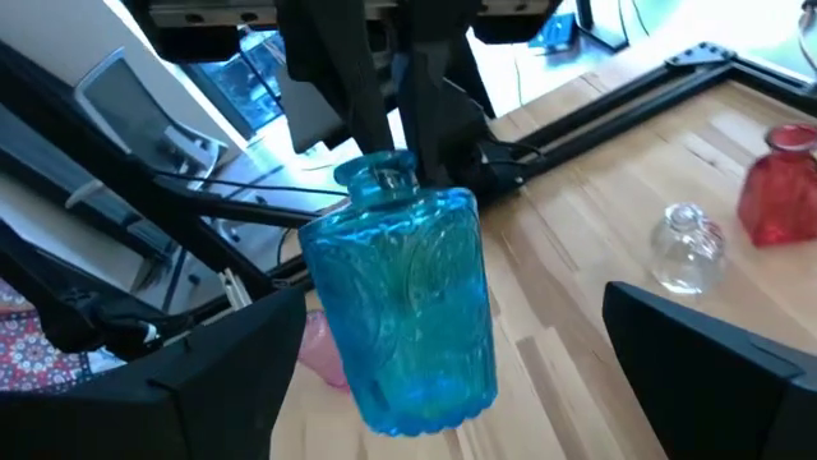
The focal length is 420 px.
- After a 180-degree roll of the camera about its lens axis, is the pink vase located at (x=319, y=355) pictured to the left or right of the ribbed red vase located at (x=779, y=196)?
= right
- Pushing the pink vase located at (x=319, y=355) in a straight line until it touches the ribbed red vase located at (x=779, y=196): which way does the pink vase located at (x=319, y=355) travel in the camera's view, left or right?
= right
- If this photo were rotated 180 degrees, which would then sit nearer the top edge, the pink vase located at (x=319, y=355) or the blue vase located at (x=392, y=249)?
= the pink vase
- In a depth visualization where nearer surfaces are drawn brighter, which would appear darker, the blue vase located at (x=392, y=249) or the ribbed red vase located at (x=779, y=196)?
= the ribbed red vase
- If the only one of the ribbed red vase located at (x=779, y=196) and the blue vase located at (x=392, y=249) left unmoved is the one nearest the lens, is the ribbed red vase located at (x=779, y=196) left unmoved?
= no
